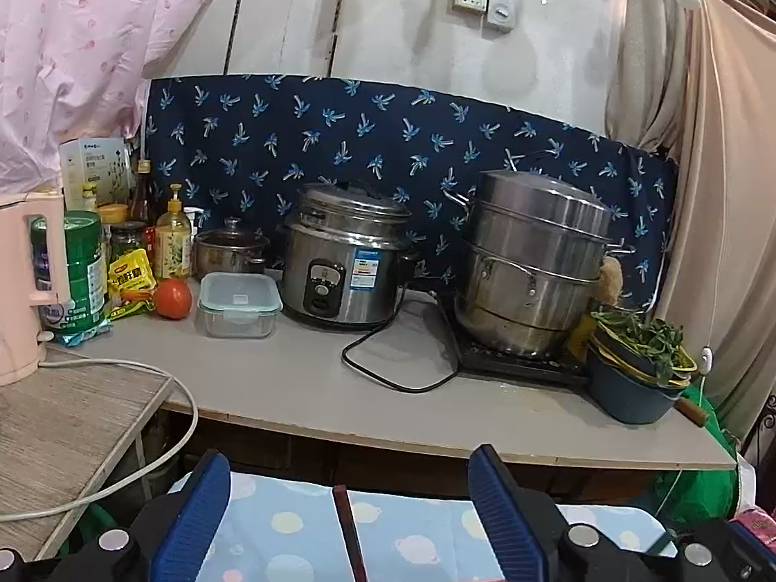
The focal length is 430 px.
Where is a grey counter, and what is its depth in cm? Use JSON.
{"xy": [318, 388], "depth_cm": 63.7}
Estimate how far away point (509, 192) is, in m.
0.666
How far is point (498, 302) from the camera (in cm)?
71.9
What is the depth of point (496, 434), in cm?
59.2
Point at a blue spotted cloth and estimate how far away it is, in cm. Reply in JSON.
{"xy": [271, 553], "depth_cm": 39.5}
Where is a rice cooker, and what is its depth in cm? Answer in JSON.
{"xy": [345, 263], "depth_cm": 76.2}
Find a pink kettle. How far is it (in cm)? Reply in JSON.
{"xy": [3, 284], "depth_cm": 40.6}
